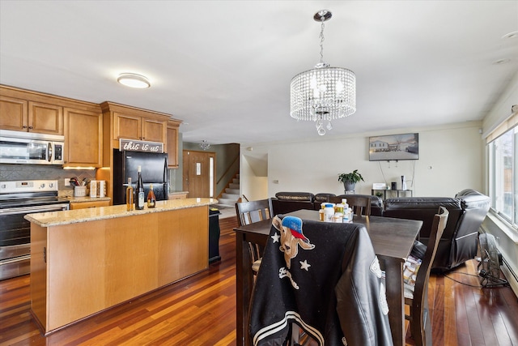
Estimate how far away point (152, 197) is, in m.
2.56
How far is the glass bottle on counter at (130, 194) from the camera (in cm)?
246.1
